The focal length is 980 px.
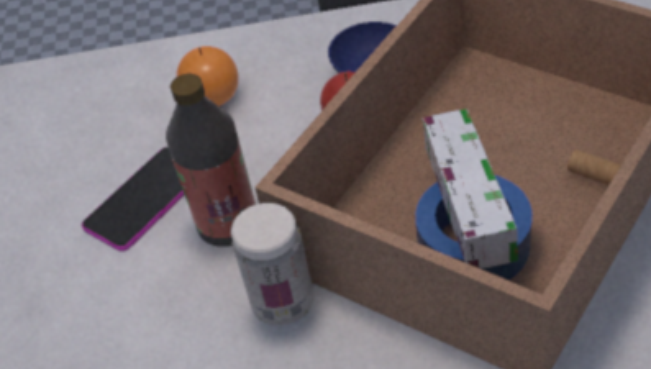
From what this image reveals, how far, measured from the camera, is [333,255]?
36.42 inches

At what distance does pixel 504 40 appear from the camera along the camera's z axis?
1160mm

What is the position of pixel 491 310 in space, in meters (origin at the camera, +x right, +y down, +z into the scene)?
(0.143, 0.109, 0.837)

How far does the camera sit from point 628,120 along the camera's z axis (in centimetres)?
108.7

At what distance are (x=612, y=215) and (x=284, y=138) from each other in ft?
1.349

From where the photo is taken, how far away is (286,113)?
3.818ft

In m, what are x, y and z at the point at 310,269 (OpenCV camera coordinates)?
(-0.015, 0.085, 0.971)

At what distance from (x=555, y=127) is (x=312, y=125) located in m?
0.296

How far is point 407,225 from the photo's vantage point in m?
1.022

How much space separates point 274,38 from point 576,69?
380 mm

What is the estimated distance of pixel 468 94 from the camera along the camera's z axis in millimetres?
1146

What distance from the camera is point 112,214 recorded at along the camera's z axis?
1.076 metres

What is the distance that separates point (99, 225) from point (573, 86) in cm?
55.7

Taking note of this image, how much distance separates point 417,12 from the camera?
1.071m

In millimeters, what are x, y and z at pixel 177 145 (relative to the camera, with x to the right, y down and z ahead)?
(-139, -37, 939)

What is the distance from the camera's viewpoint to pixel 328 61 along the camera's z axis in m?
1.219
